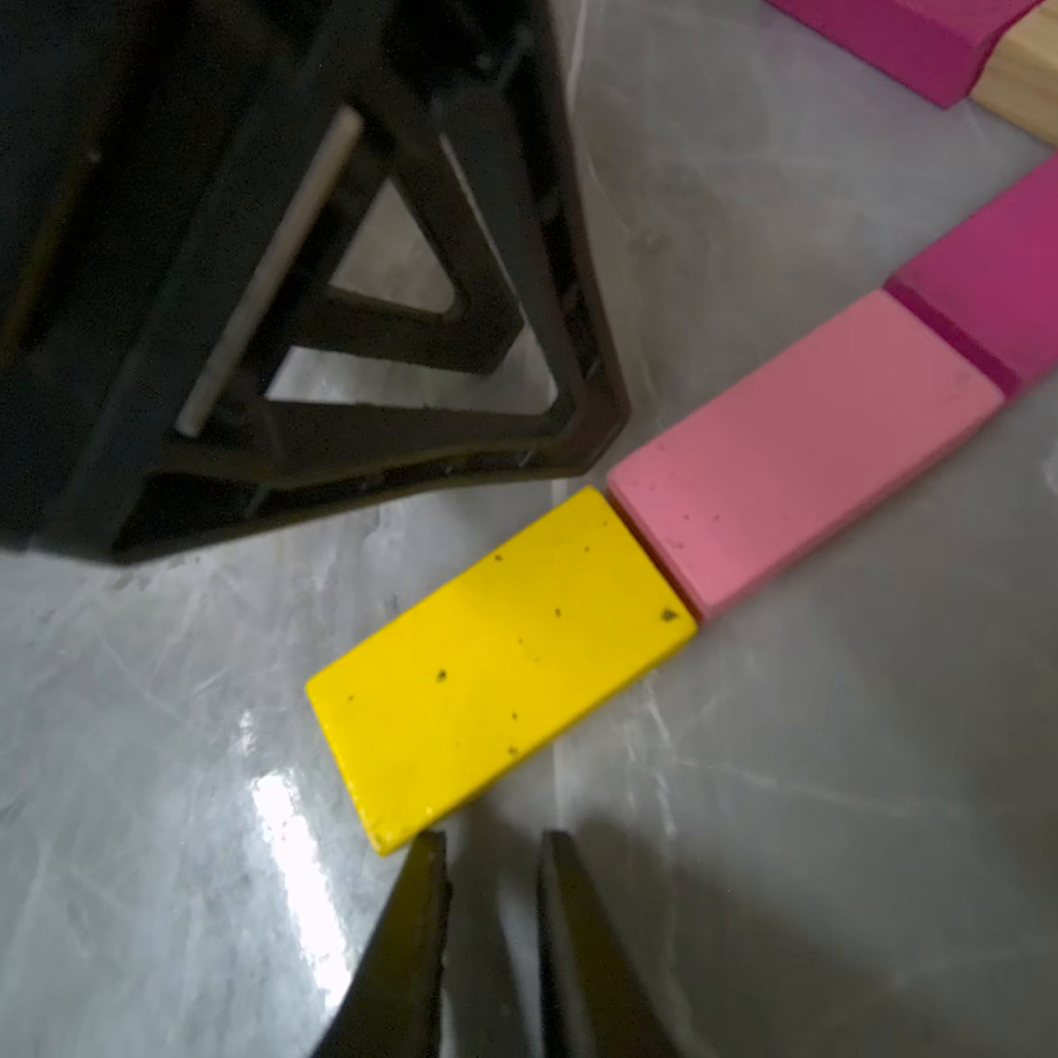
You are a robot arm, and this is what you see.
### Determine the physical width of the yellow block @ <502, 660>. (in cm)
Approximately 3.0 cm.

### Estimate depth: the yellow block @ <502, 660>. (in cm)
The camera is 9.8 cm from the yellow block @ <502, 660>.

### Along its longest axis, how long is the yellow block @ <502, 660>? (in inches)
Around 2.4 in, longest side.

